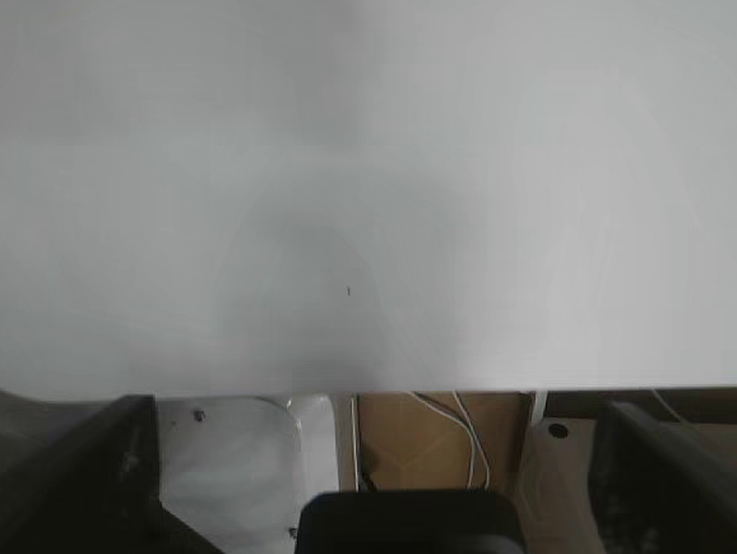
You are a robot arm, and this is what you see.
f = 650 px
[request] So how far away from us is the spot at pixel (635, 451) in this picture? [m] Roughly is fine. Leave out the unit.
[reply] 0.10
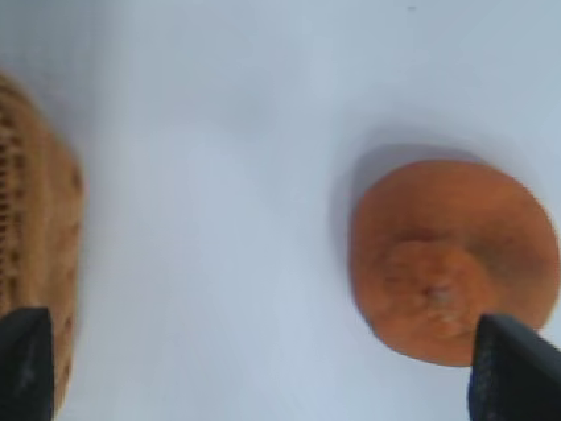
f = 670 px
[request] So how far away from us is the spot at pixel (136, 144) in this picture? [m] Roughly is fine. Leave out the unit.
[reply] 0.32
